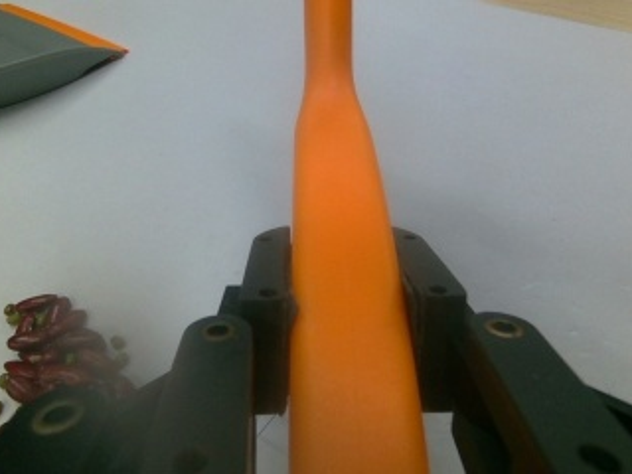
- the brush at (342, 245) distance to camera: 84 mm
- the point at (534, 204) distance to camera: 184 mm
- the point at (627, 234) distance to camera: 171 mm
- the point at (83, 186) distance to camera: 214 mm
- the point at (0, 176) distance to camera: 225 mm
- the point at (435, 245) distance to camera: 174 mm
